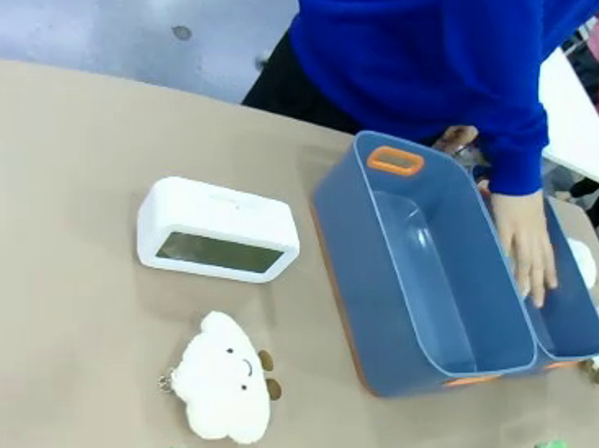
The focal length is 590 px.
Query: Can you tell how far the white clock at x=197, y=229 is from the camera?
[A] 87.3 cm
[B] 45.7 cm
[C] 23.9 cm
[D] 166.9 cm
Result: B
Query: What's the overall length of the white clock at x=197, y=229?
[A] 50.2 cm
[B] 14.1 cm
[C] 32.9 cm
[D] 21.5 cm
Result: B
